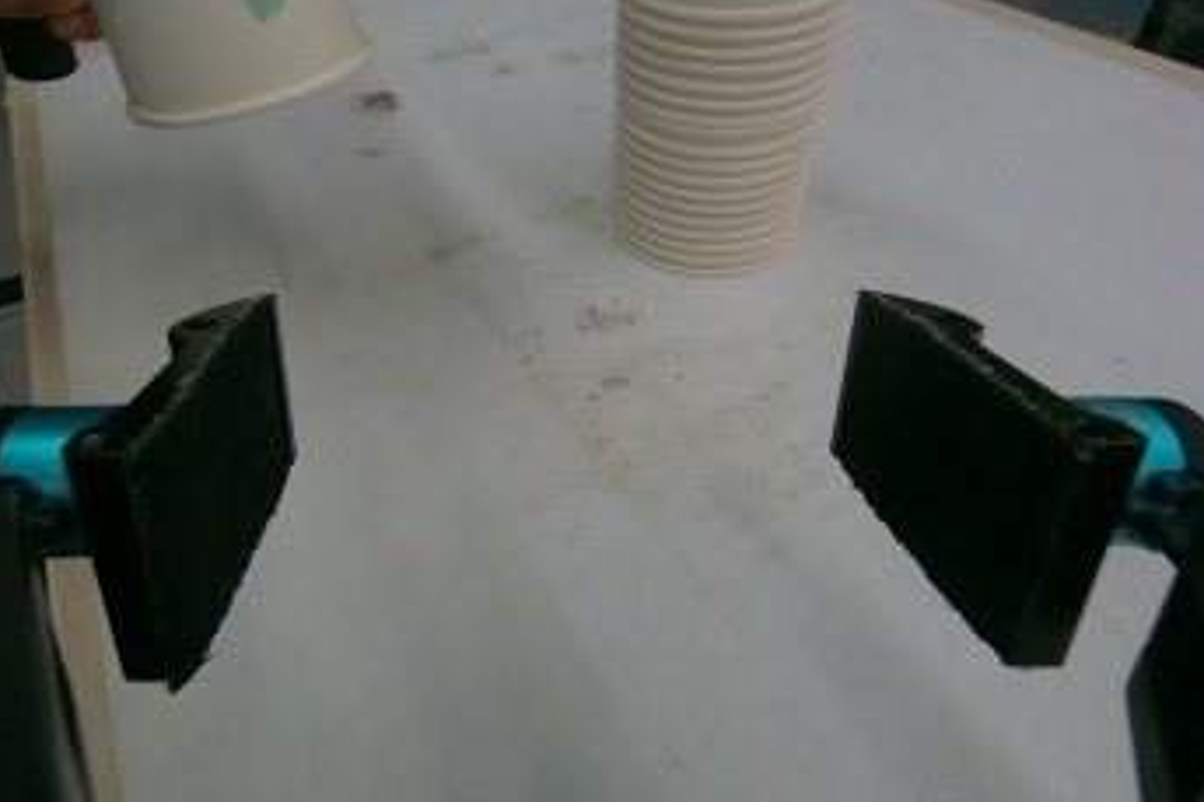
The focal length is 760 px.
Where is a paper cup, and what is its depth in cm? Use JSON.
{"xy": [232, 33], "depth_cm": 18.2}
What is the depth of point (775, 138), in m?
0.247
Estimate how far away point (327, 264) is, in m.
0.303
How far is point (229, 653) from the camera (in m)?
0.190
